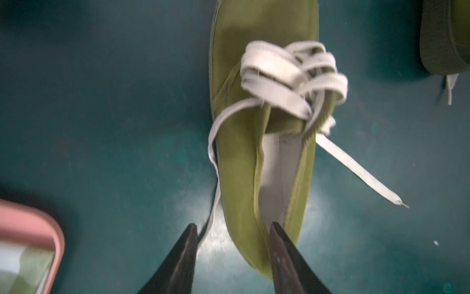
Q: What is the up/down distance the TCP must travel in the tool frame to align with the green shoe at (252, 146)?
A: 3.0 cm up
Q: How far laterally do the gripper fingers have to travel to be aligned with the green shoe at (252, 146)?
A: 1.4 cm right
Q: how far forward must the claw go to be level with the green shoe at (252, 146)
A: 4.6 cm
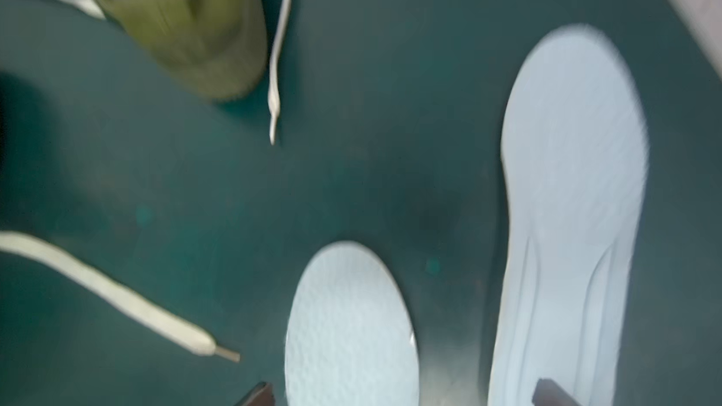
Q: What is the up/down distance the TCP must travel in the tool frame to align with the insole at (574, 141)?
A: 5.6 cm up
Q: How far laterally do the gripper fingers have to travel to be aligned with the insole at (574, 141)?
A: 10.7 cm right
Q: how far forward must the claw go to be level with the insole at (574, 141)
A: 12.8 cm
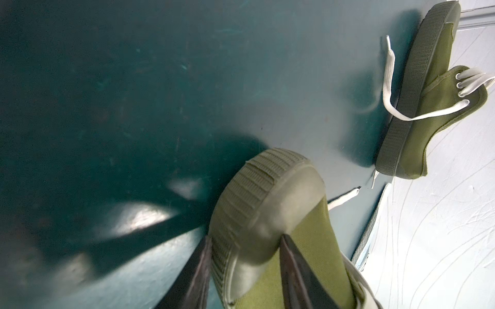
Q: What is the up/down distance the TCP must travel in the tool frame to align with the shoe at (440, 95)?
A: 4.3 cm up
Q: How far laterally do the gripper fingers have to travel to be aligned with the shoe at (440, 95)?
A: 26.9 cm right
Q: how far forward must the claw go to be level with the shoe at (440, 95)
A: 18.0 cm
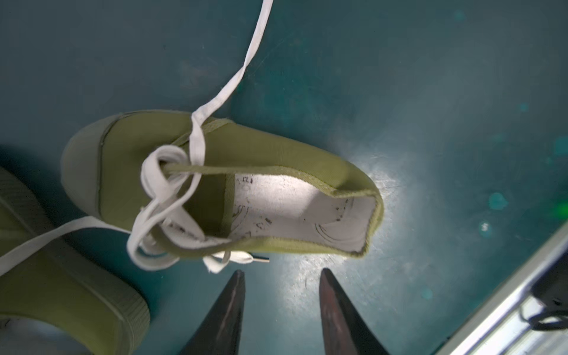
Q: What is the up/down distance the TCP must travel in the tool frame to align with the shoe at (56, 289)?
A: 6.8 cm down
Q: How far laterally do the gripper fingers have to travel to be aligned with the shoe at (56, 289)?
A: 18.8 cm left
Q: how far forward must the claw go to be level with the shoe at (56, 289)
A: 4.4 cm
